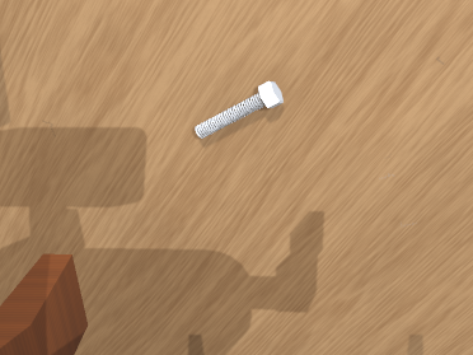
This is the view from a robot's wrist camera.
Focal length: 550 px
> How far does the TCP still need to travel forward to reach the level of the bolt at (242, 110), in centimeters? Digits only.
10.8
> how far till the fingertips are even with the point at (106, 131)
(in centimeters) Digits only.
11.8
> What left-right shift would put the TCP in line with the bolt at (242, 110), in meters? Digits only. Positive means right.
-0.026
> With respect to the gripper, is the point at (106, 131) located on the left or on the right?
left
